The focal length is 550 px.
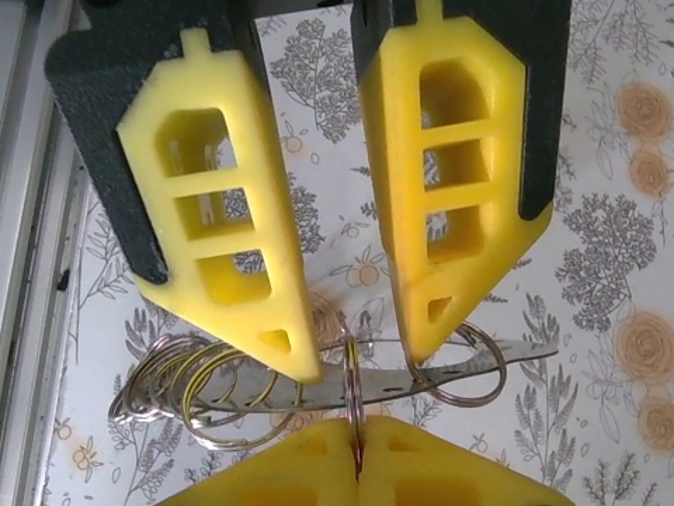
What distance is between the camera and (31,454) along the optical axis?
25.2 cm

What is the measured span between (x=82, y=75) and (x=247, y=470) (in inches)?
2.25

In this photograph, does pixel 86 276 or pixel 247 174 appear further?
pixel 86 276

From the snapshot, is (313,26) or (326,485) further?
(313,26)

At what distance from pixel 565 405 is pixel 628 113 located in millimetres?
185

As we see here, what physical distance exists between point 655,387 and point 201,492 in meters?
0.307

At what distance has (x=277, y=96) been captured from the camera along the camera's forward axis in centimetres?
30.2

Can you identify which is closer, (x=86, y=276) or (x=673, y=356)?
(x=86, y=276)

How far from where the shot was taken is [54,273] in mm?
272

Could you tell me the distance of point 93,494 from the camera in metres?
0.251

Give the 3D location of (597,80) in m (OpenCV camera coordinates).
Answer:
(0.164, -0.108, 0.336)

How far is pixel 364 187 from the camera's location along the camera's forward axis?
300 millimetres

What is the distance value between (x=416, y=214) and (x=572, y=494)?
26.1 centimetres

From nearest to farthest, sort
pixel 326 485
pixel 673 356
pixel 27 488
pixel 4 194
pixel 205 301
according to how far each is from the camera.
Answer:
pixel 326 485 → pixel 205 301 → pixel 27 488 → pixel 4 194 → pixel 673 356

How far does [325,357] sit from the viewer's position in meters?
0.277

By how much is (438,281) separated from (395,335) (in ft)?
0.647

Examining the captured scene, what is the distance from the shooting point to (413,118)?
0.079 m

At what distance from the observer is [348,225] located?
294 mm

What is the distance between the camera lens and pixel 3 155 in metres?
0.276

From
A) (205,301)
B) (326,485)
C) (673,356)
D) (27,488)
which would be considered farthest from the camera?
(673,356)

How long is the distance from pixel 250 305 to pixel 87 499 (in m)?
0.213

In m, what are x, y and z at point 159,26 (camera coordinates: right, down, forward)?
(-0.024, -0.030, 0.072)

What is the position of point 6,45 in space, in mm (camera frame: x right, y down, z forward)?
(-173, -108, 285)
